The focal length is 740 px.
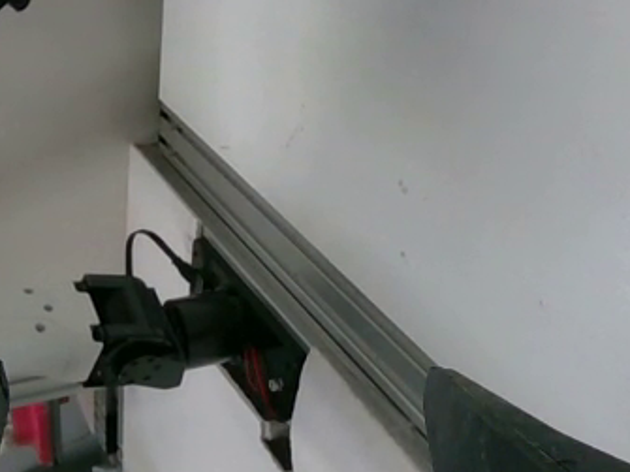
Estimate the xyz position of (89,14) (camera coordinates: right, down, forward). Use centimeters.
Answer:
(-22.7, -22.3, 73.7)

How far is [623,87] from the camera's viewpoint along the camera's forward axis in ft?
1.035

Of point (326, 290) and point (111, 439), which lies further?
point (111, 439)

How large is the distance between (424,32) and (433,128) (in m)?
0.051

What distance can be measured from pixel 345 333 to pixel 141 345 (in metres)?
0.152

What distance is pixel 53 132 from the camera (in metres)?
0.779

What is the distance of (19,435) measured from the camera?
1.514m

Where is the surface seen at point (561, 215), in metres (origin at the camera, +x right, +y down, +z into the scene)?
(0.111, -0.009, 0.349)

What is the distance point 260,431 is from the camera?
65.4 cm

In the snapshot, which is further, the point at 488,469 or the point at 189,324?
the point at 189,324

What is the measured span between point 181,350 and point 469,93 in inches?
12.11

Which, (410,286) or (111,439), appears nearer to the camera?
(410,286)

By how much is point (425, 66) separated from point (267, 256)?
0.237 meters

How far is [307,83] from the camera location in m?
0.516

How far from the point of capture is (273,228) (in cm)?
59.1

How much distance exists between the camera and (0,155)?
0.761m

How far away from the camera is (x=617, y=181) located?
1.057 ft

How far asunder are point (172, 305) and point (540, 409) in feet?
1.061

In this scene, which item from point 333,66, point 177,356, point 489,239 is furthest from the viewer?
point 177,356

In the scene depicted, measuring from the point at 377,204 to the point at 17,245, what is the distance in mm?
519

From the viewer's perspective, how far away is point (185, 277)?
27.28 inches

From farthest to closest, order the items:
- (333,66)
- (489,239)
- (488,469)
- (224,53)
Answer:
(224,53) → (333,66) → (489,239) → (488,469)

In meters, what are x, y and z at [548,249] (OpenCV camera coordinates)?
(0.108, 0.007, 0.357)
